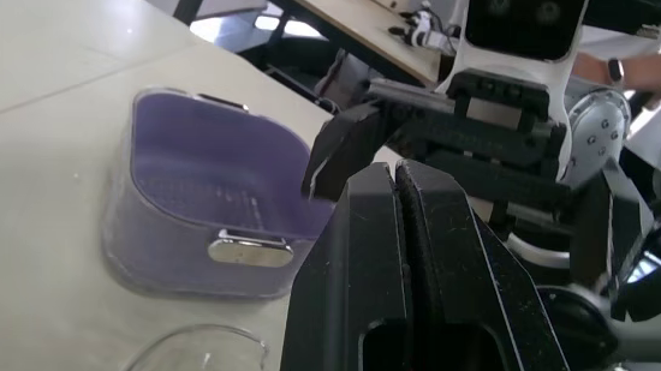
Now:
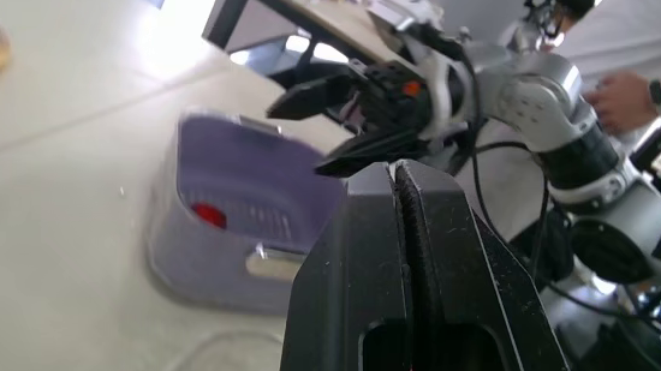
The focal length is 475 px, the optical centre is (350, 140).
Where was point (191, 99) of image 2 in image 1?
[150, 77]
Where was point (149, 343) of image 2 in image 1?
[105, 337]
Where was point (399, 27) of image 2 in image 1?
moved
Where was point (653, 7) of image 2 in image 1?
out of view
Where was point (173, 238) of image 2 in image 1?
[127, 225]
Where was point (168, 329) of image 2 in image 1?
[126, 321]
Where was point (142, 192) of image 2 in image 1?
[97, 177]
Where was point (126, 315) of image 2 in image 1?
[80, 308]
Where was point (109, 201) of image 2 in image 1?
[61, 187]
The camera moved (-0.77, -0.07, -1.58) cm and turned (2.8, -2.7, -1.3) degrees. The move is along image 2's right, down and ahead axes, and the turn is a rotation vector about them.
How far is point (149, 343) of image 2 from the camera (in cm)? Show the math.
In image 1: (105, 337)
Lens distortion: small
With the camera's turn undone = (105, 337) rotated by (-2.8, 2.7, 1.3) degrees = (123, 354)
Parallax in x = 123 - 149 = -26 px
Pixels from centre = 123 - 350 = -227 px
Depth = (focal length × move right - pixels from centre × move ahead) / parallax = (475 × (-0.77) - (-227) × (-1.58)) / (-26) = (-365.75 - 358.66) / (-26) = -724.41 / (-26) = 27.9 cm
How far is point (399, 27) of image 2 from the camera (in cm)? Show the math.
In image 1: it moved, so can't triangulate
Depth by eye ≈ 33.4 cm
